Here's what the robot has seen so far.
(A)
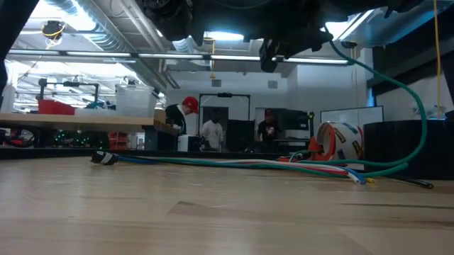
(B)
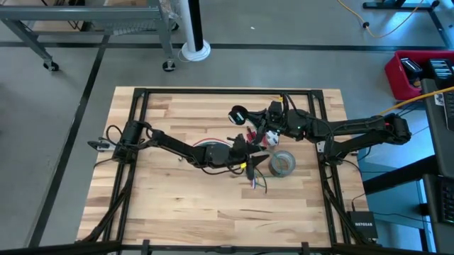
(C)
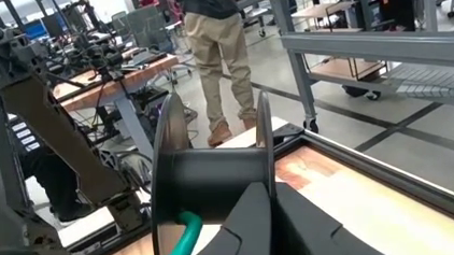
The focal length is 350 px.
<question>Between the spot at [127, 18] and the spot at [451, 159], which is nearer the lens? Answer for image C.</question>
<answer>The spot at [451, 159], it seems.</answer>
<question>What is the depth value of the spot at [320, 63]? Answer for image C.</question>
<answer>Around 7.1ft.</answer>
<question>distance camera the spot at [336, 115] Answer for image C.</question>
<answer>The spot at [336, 115] sits about 8.3ft away.</answer>
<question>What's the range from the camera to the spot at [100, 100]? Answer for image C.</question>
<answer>Estimated at 6.4ft.</answer>
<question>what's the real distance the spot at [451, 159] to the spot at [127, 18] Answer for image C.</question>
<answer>It comes to 11.3ft.</answer>
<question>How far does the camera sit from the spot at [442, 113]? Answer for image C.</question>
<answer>I'd say 6.8ft.</answer>
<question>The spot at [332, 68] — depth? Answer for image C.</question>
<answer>Its depth is about 6.7ft.</answer>
